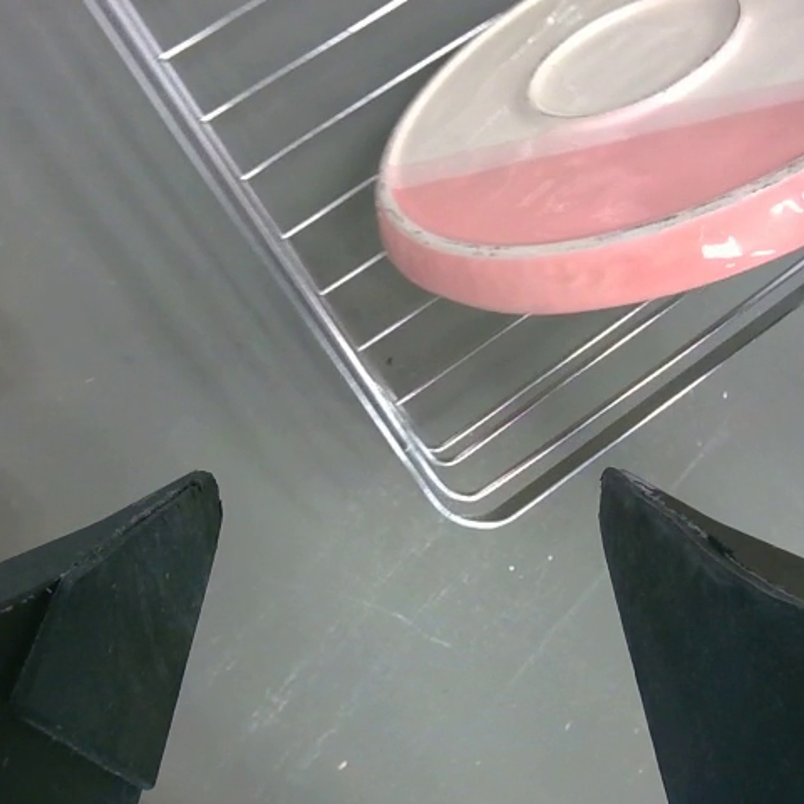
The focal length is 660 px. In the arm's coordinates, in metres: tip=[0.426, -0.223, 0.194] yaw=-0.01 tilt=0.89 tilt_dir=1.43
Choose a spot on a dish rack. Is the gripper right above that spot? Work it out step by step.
Dish rack: at (283, 96)
Going straight down, the gripper lands at: (357, 446)
Offset right in the picture ~ -0.034 m
Offset up in the picture ~ 0.166 m
Picture right, in the arm's axes = (cos(yaw), sin(yaw)) = (cos(-0.01), sin(-0.01)) = (1.000, -0.010)
Picture up, in the arm's axes = (-sin(yaw), cos(yaw)) = (0.010, 1.000)
Move = offset right * picture right + offset up * picture up = -0.034 * (1.000, -0.010) + 0.166 * (0.010, 1.000) = (-0.032, 0.166) m
New position = tip + move = (0.426, -0.223) + (-0.032, 0.166) = (0.394, -0.057) m
Length of the move = sqrt((-0.032)**2 + 0.166**2) = 0.169 m
Lined up (within 0.02 m)? 0.169 >= 0.02, so no
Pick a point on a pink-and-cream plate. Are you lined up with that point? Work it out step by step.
Pink-and-cream plate: at (612, 151)
Going straight down, the gripper lands at: (357, 446)
Offset right in the picture ~ 0.068 m
Offset up in the picture ~ 0.094 m
Picture right, in the arm's axes = (cos(yaw), sin(yaw)) = (cos(-0.01), sin(-0.01)) = (1.000, -0.010)
Picture up, in the arm's axes = (-sin(yaw), cos(yaw)) = (0.010, 1.000)
Move = offset right * picture right + offset up * picture up = 0.068 * (1.000, -0.010) + 0.094 * (0.010, 1.000) = (0.069, 0.093) m
New position = tip + move = (0.426, -0.223) + (0.069, 0.093) = (0.495, -0.130) m
Length of the move = sqrt(0.069**2 + 0.093**2) = 0.116 m
Lined up (within 0.02 m)? 0.116 >= 0.02, so no
